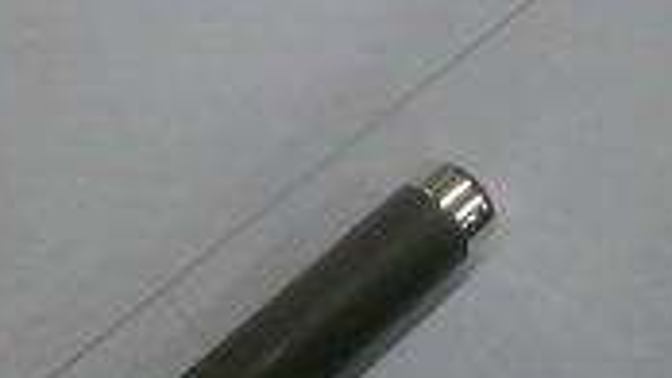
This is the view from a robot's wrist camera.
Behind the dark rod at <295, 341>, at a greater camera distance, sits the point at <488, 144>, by 1.5 inches.
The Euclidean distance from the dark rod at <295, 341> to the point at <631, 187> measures 3.5 inches.
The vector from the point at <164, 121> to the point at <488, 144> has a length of 2.8 inches.
